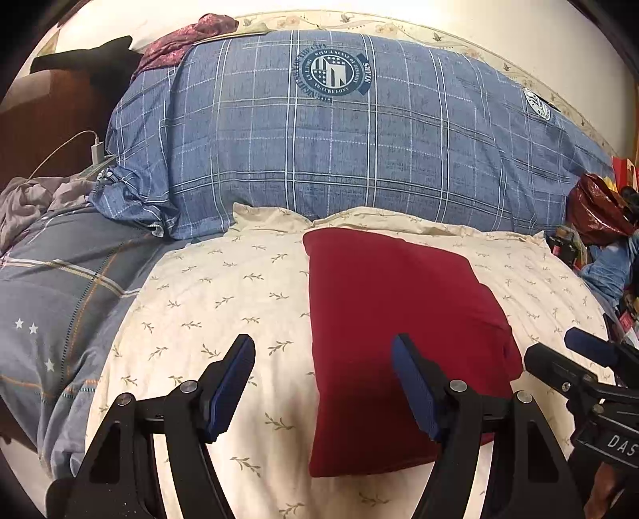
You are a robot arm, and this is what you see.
Where in the image can you see a dark red garment?

391,319

